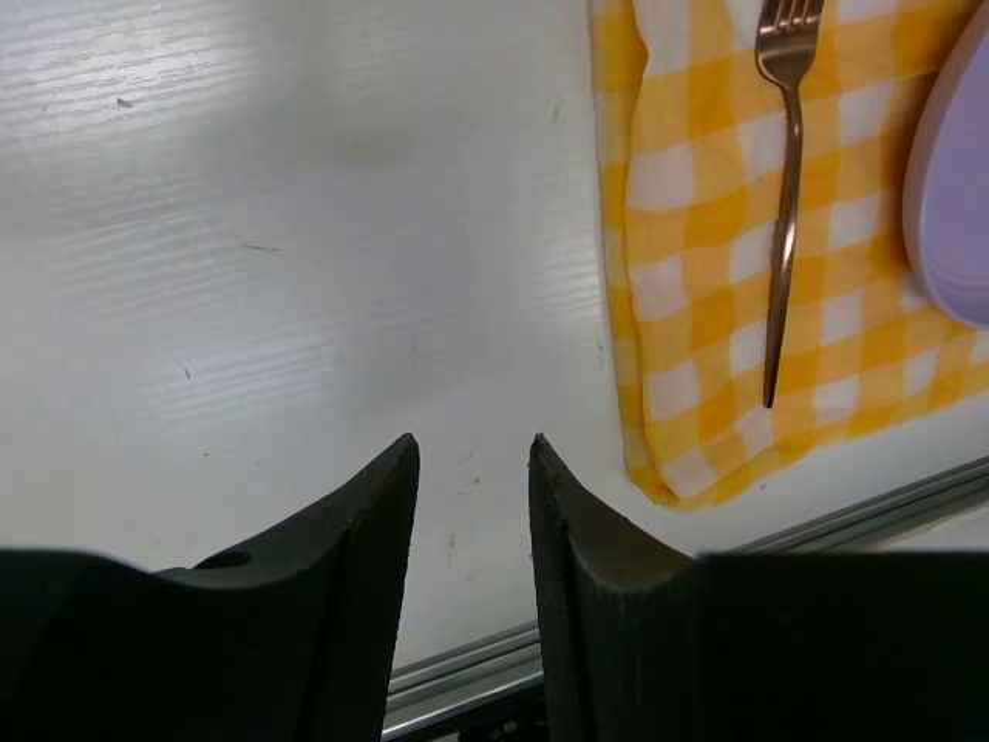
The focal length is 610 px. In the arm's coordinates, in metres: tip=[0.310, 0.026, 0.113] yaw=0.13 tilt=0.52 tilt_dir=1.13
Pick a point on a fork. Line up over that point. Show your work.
Fork: pixel (788, 22)
Where the gripper would land: (403, 307)
Gap right in the image ≈ 0.145 m
Gap up in the image ≈ 0.101 m
Image right, in the arm's axes = (cos(yaw), sin(yaw)) = (cos(0.13), sin(0.13)) = (0.992, 0.130)
Image up, in the arm's axes = (-sin(yaw), cos(yaw)) = (-0.130, 0.992)
Move = gap right * image right + gap up * image up = 0.145 * (0.992, 0.130) + 0.101 * (-0.130, 0.992) = (0.131, 0.119) m
Goal = tip + move = (0.310, 0.026) + (0.131, 0.119) = (0.441, 0.145) m
Distance to move = sqrt(0.131^2 + 0.119^2) = 0.177 m
Lined up before moving (within 0.02 m)? 0.177 >= 0.02, so no
